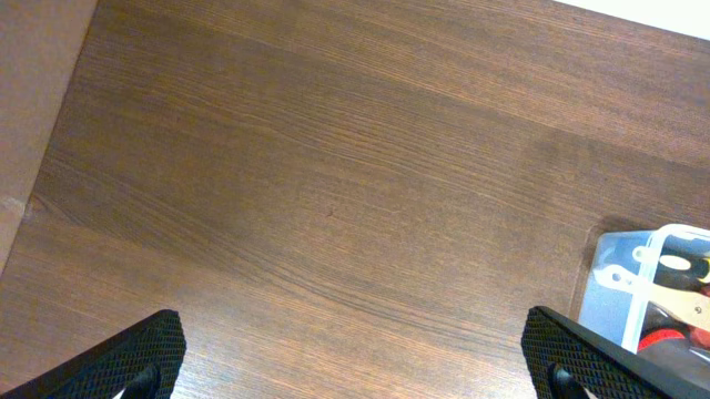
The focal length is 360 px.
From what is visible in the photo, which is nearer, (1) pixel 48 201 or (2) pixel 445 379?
(2) pixel 445 379

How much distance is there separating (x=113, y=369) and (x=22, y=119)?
52.9 cm

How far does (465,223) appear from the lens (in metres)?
0.411

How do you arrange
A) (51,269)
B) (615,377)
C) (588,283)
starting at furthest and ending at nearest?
(51,269), (588,283), (615,377)

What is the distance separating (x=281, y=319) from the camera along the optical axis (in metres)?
0.415

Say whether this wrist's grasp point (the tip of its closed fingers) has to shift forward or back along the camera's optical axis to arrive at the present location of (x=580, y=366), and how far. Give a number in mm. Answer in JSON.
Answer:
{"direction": "back", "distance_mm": 22}

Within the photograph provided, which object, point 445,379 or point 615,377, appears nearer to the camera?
point 615,377

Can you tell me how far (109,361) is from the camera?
2.67 inches

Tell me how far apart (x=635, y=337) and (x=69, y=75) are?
2.211 feet

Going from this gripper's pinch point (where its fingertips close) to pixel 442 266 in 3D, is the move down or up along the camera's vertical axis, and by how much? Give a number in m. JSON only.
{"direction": "down", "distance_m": 0.041}

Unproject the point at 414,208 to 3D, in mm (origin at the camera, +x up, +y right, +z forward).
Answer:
(-10, 66, 415)

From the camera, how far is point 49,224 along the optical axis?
0.434 m

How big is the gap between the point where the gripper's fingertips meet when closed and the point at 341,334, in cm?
33.7

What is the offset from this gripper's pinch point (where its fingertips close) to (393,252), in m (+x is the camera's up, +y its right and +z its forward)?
(-0.025, 0.042, 0.318)

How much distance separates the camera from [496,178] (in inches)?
16.24

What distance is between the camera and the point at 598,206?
0.405m

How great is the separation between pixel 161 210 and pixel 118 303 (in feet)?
0.399

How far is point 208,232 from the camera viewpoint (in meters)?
0.425

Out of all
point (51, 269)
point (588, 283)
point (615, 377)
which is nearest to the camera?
point (615, 377)

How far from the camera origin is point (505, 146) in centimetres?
41.4

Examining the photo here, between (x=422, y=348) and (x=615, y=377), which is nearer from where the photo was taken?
(x=615, y=377)

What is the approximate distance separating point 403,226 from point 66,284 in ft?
1.343

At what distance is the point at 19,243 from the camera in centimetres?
43.4

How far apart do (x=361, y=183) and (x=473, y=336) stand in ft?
0.703

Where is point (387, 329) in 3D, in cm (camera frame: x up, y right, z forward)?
(-14.7, 3.5, 40.8)

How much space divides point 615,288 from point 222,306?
1.386 feet

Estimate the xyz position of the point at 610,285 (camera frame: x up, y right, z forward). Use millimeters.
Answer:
(-87, 261, 367)
